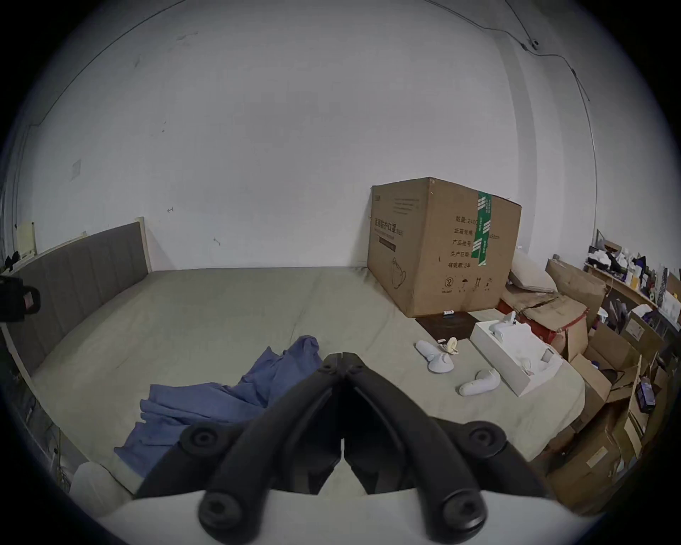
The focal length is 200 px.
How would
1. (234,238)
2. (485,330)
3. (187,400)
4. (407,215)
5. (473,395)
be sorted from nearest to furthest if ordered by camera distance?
(187,400) → (473,395) → (485,330) → (407,215) → (234,238)

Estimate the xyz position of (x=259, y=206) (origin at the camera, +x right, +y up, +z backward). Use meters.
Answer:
(-0.458, 0.376, -1.049)

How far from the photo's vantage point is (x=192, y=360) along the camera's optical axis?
1.346 feet

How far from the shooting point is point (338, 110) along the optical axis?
36.20 inches

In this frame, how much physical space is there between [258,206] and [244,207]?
8.6 centimetres

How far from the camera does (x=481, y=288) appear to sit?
2.366ft

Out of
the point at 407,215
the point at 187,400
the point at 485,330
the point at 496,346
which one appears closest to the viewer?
the point at 187,400

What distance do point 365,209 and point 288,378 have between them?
102.4 cm

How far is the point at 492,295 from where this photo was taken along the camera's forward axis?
751 mm

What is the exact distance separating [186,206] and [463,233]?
1.440 meters

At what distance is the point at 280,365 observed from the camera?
0.384 m

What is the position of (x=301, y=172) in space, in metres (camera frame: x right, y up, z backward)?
(-0.217, 0.560, -1.025)

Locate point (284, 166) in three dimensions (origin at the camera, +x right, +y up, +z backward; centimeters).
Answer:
(-31.3, 59.4, -99.5)

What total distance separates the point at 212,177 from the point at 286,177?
1.455 ft

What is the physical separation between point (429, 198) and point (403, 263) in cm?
28.1

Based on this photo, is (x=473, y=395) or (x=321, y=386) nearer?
(x=321, y=386)

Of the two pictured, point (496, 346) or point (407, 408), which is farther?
point (496, 346)

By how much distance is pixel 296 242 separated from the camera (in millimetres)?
1159

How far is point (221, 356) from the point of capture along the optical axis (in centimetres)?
45.1

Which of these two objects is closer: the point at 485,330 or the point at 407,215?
the point at 485,330

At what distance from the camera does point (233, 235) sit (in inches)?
42.25

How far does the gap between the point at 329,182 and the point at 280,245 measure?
0.466m

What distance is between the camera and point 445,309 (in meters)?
0.726
